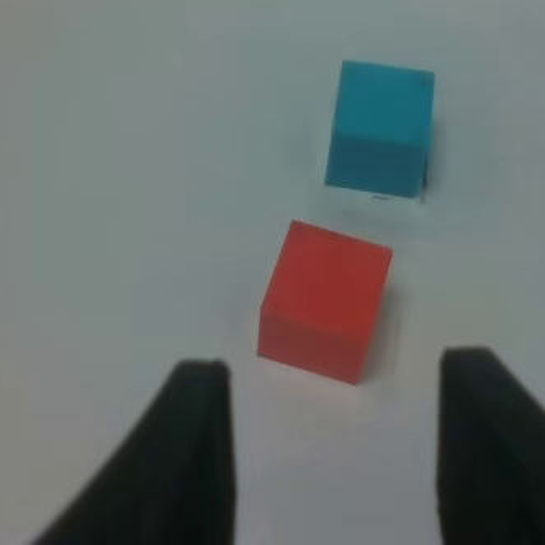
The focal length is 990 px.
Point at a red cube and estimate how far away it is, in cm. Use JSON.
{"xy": [319, 308], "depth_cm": 36.1}
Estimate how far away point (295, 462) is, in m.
0.362
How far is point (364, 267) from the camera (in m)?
0.372
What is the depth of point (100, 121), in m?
0.450
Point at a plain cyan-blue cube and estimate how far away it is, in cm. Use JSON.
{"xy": [382, 118], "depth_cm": 41.3}
